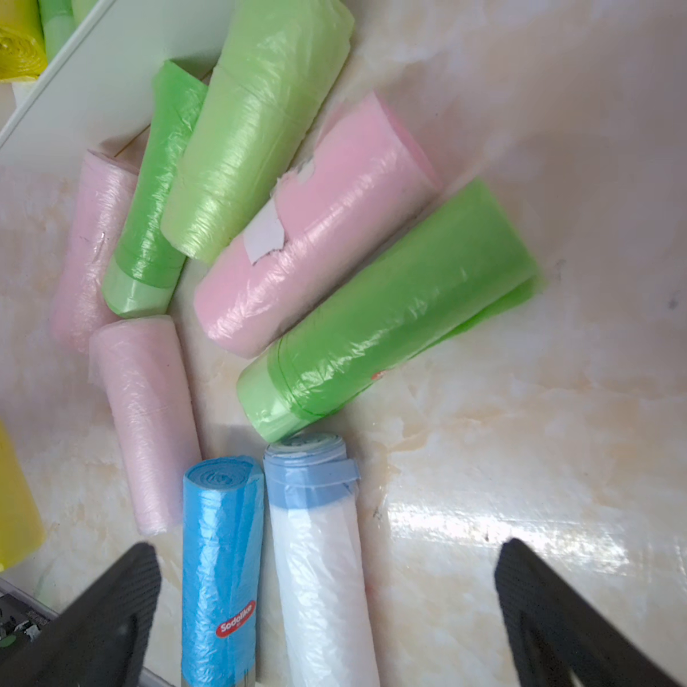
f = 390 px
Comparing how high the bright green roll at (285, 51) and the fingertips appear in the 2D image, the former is higher.
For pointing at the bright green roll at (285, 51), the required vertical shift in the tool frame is up.
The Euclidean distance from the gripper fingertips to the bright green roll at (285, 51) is 0.19 metres.
